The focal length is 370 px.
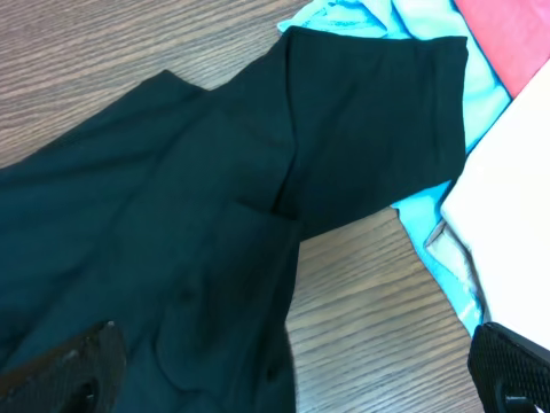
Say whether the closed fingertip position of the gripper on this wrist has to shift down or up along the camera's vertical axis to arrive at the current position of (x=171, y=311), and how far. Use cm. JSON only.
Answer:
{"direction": "down", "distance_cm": 4.0}

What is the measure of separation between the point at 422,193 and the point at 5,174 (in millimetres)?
294

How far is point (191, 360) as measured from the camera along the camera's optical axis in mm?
264

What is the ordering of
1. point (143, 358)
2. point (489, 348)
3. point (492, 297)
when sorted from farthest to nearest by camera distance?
point (143, 358)
point (492, 297)
point (489, 348)

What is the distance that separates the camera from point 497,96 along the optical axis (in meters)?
0.244

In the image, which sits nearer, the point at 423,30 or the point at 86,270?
the point at 423,30

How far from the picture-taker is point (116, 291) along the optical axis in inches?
10.57

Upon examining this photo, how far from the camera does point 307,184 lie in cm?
26.1

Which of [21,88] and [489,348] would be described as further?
[21,88]

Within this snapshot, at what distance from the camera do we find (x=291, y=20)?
0.826 feet

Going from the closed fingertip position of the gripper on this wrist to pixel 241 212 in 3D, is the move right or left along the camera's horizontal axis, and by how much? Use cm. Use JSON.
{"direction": "left", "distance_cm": 2.9}

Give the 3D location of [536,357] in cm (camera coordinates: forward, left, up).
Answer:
(6.9, -5.1, -2.9)

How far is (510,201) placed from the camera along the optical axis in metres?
0.240

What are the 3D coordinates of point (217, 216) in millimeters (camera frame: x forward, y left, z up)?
(265, 40, -7)

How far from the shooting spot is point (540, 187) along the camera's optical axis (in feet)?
0.787

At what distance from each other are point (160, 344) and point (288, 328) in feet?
0.296

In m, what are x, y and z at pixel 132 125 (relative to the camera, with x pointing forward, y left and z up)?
(0.264, 0.099, 0.056)

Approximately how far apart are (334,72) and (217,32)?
88mm

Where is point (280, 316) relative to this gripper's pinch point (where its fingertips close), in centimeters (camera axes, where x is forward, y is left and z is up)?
(17.4, 0.1, -4.5)

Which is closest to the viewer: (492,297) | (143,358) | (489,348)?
(489,348)

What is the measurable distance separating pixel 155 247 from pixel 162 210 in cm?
2.6

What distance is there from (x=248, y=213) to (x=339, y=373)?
0.136 metres

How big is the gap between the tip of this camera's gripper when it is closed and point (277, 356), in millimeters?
191

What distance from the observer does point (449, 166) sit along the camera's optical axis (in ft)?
0.812

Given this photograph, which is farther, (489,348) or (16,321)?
(16,321)

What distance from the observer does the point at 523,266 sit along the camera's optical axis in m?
0.242

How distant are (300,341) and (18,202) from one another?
22.1cm
